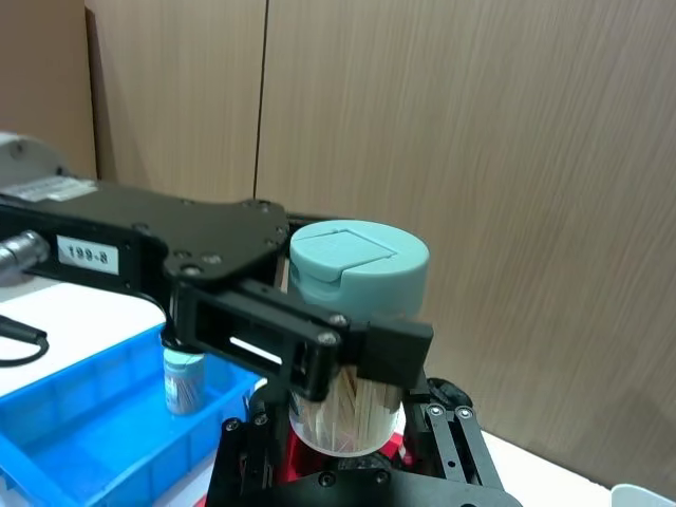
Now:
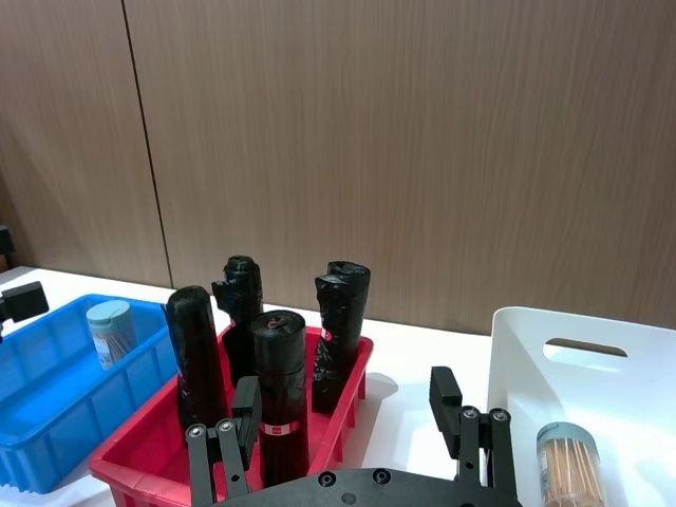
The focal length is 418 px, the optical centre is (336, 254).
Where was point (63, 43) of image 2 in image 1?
[198, 65]
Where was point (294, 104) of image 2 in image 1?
[416, 173]
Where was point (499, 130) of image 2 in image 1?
[655, 260]
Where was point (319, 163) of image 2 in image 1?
[429, 240]
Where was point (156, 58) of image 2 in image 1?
[283, 96]
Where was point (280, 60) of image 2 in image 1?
[412, 126]
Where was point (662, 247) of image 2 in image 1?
out of view
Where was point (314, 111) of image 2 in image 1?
[436, 186]
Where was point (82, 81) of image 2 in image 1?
[207, 103]
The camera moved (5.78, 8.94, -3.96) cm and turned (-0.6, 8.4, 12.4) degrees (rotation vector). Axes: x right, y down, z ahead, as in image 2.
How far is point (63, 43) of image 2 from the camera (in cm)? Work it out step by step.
Match in image 1: (198, 65)
Lens distortion: small
With the camera's turn undone = (198, 65) rotated by (0.6, -8.4, -12.4) degrees = (84, 90)
Parallax in y = 90 − 43 = 47 px
Pixels from centre = 90 − 254 = -164 px
Depth = (focal length × move down − pixels from centre × move ahead) ÷ parallax = (418 × 8.94 − (-164) × (-3.96)) ÷ 47 = (3736.92 − 649.44) ÷ 47 = 3087.48 ÷ 47 = 65.7 cm
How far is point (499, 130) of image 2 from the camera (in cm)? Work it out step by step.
Match in image 1: (655, 260)
Lens distortion: small
With the camera's turn undone = (655, 260) rotated by (0.6, -8.4, -12.4) degrees = (562, 199)
Parallax in y = 199 − 130 = 69 px
Pixels from centre = 199 − 254 = -55 px
Depth = (focal length × move down − pixels from centre × move ahead) ÷ parallax = (418 × 8.94 − (-55) × (-3.96)) ÷ 69 = (3736.92 − 217.8) ÷ 69 = 3519.12 ÷ 69 = 51.0 cm
